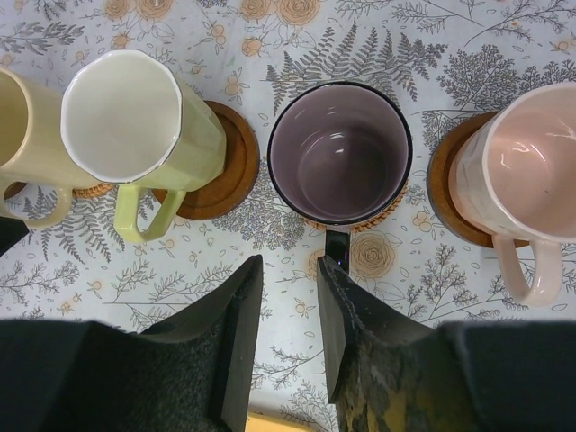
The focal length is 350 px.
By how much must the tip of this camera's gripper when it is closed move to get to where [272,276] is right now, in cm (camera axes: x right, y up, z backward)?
(-1.6, -3.2, -16.6)

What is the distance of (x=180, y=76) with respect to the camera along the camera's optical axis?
13.35 inches

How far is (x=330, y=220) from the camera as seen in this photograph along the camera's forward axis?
0.705 feet

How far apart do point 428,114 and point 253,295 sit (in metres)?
0.25

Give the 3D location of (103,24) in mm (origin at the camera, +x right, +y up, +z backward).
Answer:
(-193, 200, -357)

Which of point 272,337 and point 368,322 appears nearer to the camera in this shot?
point 368,322

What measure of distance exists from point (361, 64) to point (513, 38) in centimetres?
12.5

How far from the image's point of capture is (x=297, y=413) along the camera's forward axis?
306mm

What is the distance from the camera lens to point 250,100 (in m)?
0.33

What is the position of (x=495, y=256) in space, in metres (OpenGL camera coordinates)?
(0.166, -0.029, -0.283)

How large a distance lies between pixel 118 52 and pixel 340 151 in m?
0.18

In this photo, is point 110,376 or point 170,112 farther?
point 170,112

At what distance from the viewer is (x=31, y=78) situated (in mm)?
369

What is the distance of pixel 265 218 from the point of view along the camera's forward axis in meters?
0.32

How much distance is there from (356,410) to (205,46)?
34.8cm

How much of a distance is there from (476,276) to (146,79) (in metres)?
0.29

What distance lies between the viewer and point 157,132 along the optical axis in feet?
1.00

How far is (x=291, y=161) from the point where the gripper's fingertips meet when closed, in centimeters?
13.4

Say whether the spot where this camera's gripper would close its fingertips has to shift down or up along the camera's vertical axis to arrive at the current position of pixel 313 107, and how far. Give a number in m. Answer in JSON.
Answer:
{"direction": "up", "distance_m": 0.094}

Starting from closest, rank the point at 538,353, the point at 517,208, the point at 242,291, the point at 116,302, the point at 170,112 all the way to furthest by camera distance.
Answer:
the point at 538,353 → the point at 242,291 → the point at 517,208 → the point at 170,112 → the point at 116,302

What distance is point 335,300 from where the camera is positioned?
9.6cm

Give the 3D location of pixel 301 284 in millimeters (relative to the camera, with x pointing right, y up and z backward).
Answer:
(9, -57, -310)

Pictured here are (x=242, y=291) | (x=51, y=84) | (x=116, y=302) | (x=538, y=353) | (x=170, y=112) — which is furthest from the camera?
(x=51, y=84)

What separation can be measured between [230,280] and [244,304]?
0.02 m

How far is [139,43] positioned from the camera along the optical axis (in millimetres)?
348

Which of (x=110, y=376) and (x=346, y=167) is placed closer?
(x=110, y=376)

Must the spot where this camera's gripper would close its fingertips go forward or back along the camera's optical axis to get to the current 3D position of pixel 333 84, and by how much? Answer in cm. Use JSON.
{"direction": "forward", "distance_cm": 6.9}
